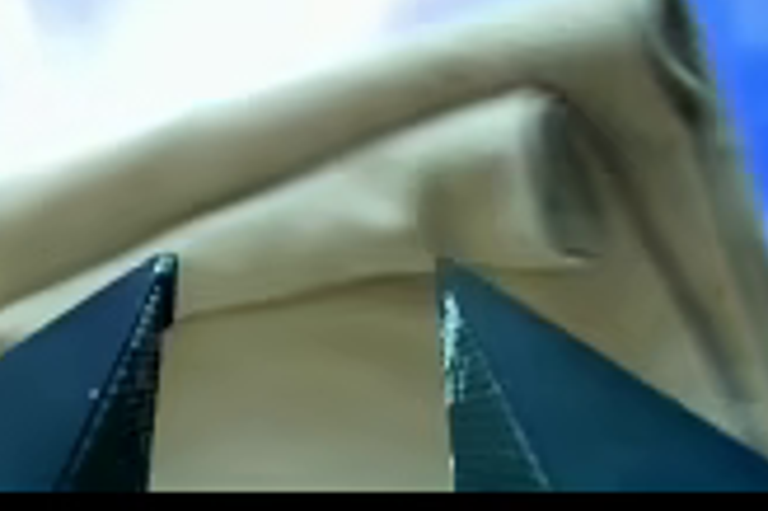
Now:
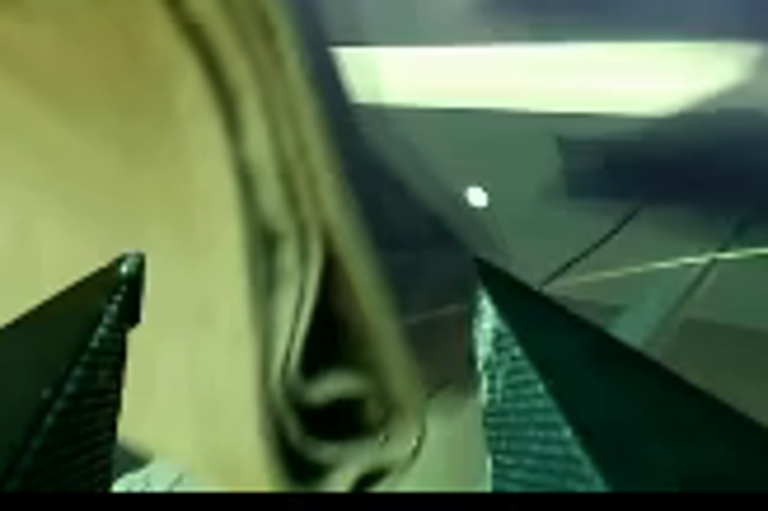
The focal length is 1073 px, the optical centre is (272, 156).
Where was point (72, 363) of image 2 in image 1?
on the gripper
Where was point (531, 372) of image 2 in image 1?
on the gripper
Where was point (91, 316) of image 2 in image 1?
on the gripper
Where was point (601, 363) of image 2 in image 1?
on the gripper
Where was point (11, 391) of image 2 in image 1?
on the gripper
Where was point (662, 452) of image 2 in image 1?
on the gripper
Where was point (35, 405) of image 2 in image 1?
on the gripper
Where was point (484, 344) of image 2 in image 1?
on the gripper
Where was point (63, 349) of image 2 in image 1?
on the gripper
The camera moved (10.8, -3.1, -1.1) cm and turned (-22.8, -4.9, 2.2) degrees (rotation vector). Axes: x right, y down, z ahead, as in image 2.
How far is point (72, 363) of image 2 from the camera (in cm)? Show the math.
Match in image 1: it moves with the camera, so can't triangulate
Depth ~ 13.3 cm
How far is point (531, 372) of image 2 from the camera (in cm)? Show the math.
Match in image 1: it moves with the camera, so can't triangulate
Depth ~ 13.3 cm
